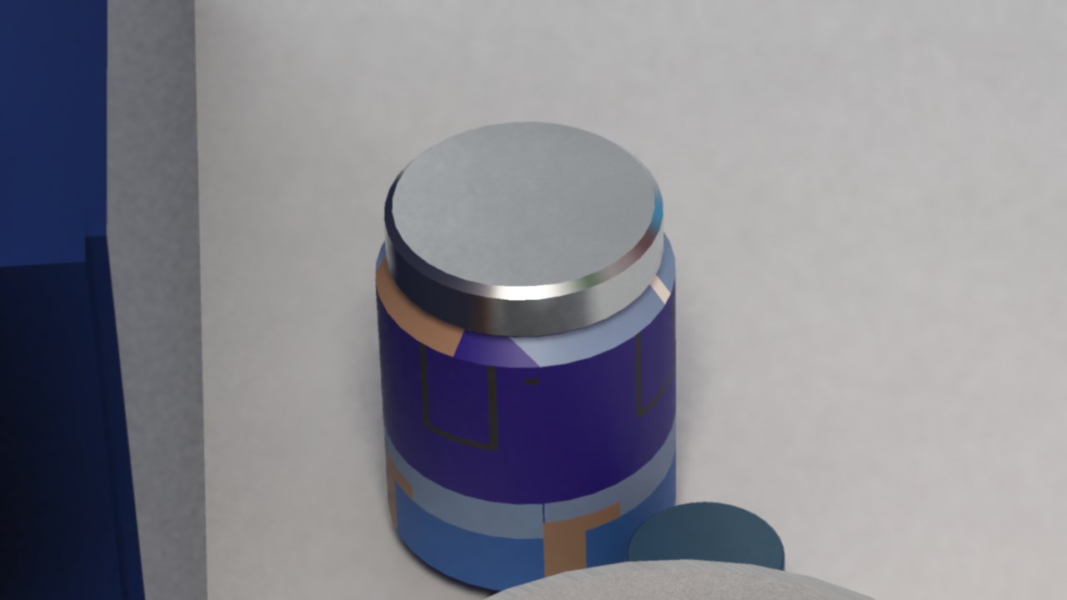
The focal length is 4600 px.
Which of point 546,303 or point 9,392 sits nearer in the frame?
point 9,392

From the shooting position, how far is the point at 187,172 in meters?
1.15

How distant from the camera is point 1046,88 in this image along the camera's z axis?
4.103 feet

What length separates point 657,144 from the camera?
48.65 inches

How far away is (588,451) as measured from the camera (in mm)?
1070

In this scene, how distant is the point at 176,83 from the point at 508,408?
0.396ft

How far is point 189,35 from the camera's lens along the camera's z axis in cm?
122.7

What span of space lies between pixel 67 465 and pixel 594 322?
0.29 meters

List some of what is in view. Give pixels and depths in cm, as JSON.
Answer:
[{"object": "jar", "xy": [526, 352], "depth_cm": 105.0}]

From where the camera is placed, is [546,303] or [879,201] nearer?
[546,303]

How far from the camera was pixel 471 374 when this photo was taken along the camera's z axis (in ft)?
3.46

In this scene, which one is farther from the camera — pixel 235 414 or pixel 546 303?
pixel 235 414

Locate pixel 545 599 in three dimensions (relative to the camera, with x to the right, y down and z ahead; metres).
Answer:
(0.003, 0.067, 1.024)

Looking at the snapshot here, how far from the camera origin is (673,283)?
107.2cm

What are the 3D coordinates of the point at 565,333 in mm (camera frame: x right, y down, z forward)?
(7, 8, 1051)

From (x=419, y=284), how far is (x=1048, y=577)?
174mm

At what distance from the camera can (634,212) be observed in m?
1.06

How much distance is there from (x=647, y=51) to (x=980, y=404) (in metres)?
0.17
